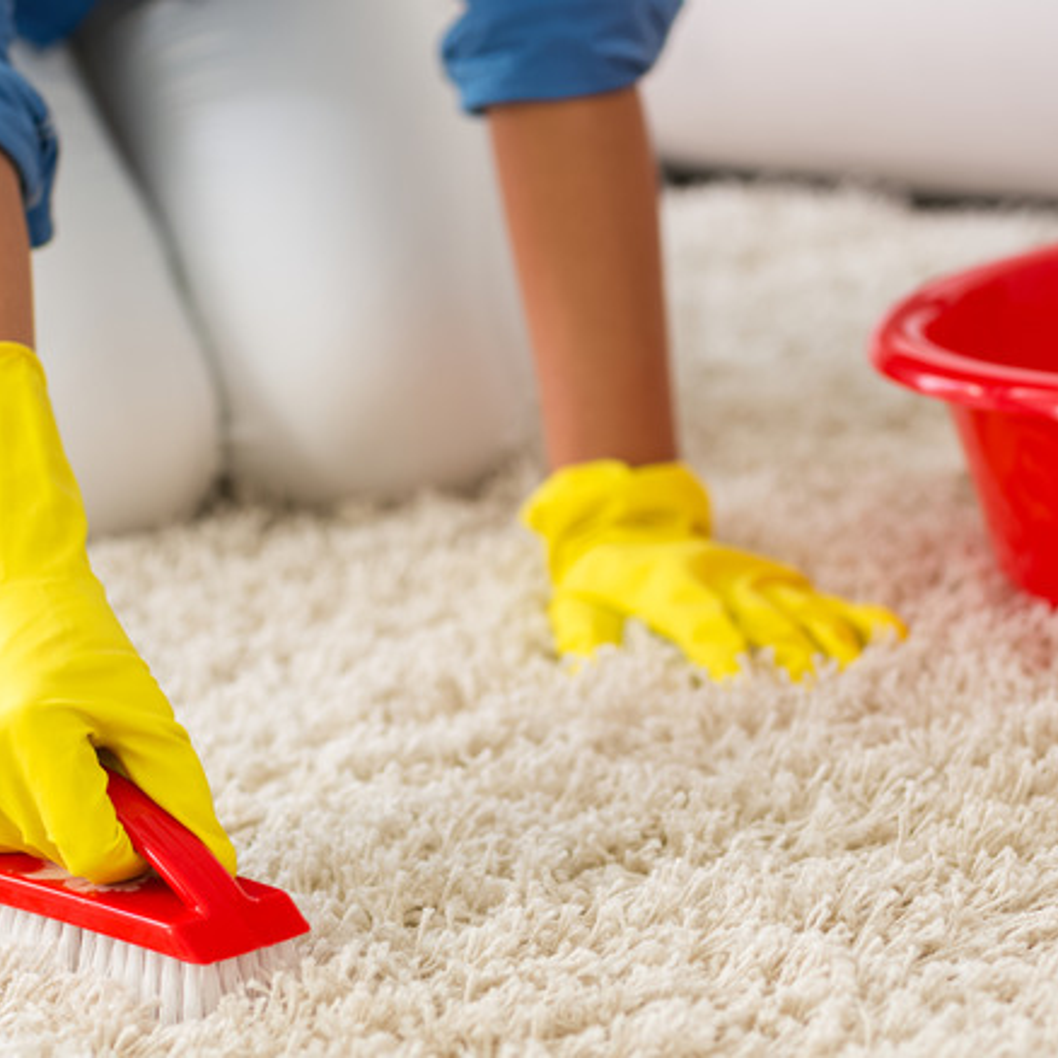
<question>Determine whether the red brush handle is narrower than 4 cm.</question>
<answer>yes</answer>
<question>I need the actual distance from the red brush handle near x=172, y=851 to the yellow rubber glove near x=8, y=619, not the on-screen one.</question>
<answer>11.3 cm</answer>
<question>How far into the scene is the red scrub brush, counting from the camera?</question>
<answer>105.1 cm</answer>
